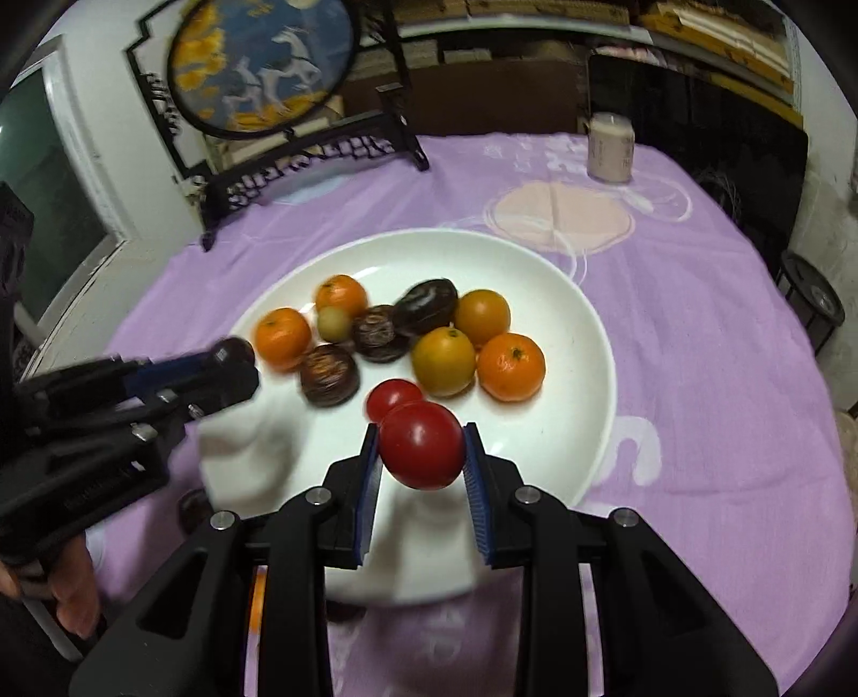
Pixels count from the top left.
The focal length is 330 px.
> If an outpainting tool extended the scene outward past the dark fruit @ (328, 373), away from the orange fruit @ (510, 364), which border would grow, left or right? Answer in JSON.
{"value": "left"}
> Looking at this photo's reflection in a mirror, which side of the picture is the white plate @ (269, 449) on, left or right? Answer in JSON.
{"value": "right"}
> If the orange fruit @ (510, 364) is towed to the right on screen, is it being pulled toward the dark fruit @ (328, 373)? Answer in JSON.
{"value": "no"}
